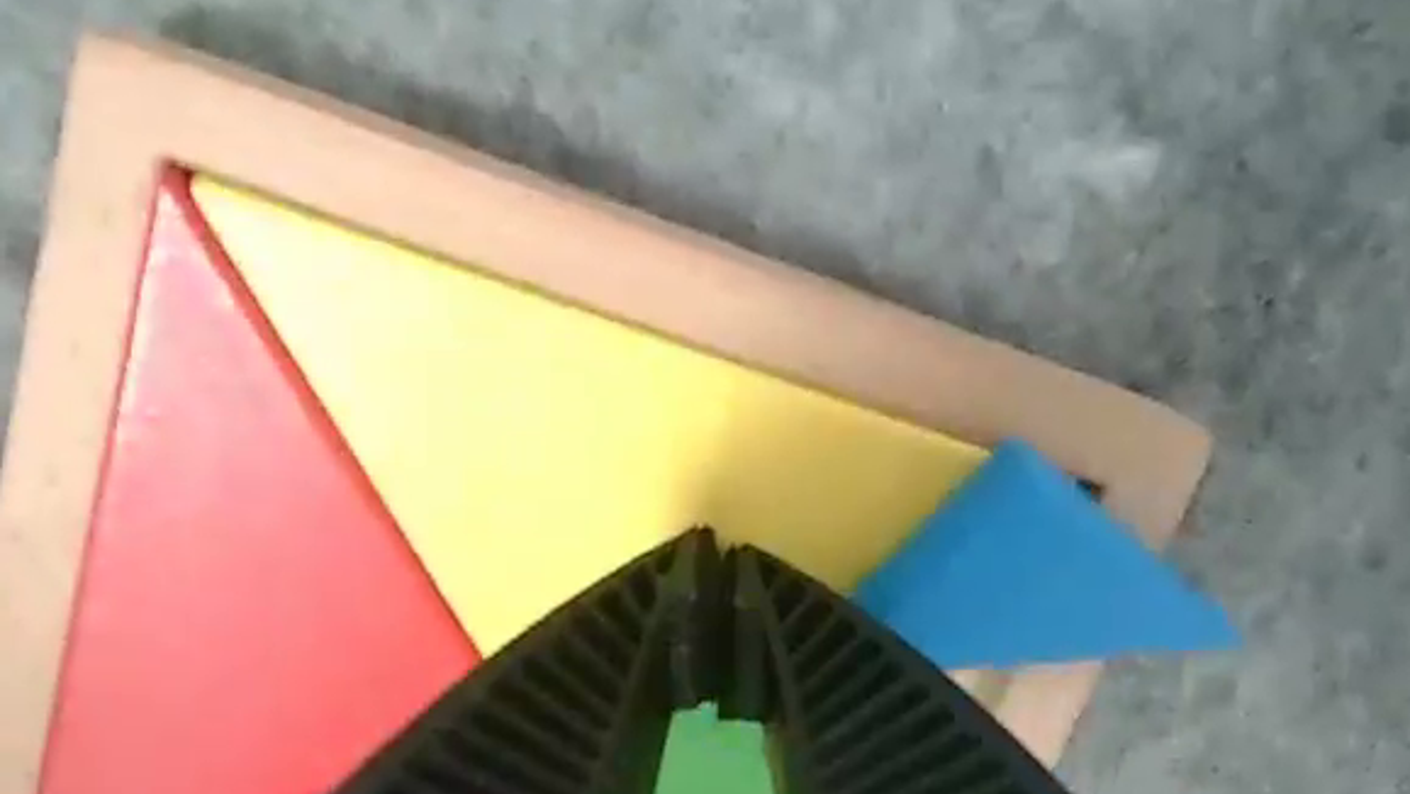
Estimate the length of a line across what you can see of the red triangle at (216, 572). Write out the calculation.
Real span ≈ 4.0 cm
Opposite edges: (85, 546), (453, 619)
Span in the image = √((453 − 85)² + (619 − 546)²) = 375 px
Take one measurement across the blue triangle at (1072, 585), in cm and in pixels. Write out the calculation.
Real span ≈ 2.0 cm
Opposite edges: (999, 668), (1125, 527)
Span in the image = √((1125 − 999)² + (668 − 527)²) = 189 px
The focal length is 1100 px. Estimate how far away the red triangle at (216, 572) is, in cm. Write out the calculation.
Distance from the camera = focal length × real span ÷ span in the image = 1100 × 4.0 ÷ 375 = 11.7 cm
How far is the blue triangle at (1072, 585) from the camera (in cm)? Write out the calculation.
Distance from the camera = focal length × real span ÷ span in the image = 1100 × 2.0 ÷ 189 = 11.6 cm
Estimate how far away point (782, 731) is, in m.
0.100
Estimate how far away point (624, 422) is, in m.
0.119
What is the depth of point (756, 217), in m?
0.122
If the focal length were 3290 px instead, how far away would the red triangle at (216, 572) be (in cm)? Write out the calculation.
Distance from the camera = focal length × real span ÷ span in the image = 3290 × 4.0 ÷ 375 = 35.1 cm
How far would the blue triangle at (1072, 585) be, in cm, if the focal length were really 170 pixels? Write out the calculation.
Distance from the camera = focal length × real span ÷ span in the image = 170 × 2.0 ÷ 189 = 1.8 cm
